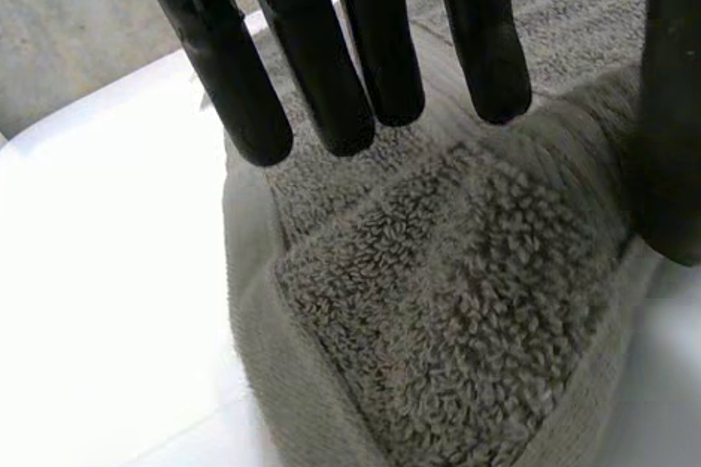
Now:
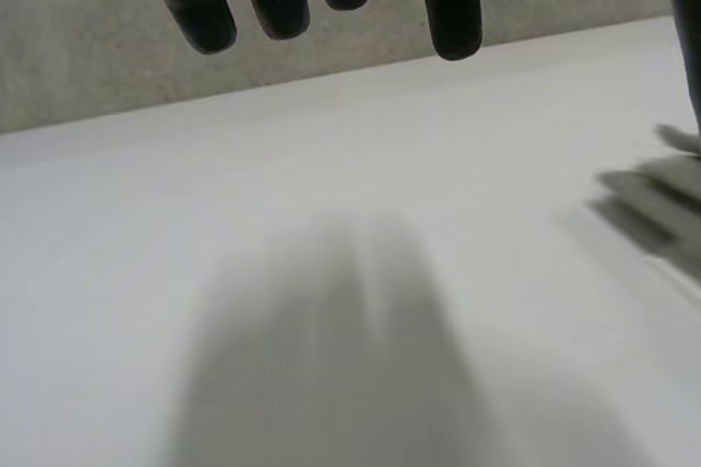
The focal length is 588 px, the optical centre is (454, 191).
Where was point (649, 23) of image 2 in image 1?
out of view
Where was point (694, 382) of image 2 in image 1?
out of view
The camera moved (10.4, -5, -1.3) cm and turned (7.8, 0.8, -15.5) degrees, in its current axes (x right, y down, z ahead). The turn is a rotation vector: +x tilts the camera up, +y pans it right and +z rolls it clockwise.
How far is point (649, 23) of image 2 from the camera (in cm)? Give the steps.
Same point in image 1: out of view, so can't triangulate
Depth ≈ 70.8 cm
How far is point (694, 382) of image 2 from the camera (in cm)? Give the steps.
Same point in image 1: out of view, so can't triangulate
Depth ≈ 20.1 cm
